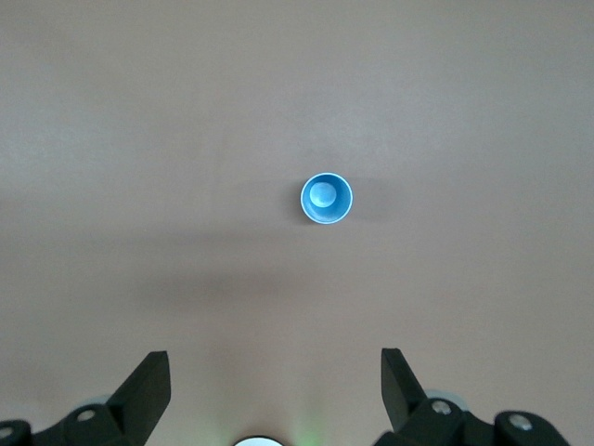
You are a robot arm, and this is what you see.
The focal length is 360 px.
Where in the image can you see the cup? -> 325,199
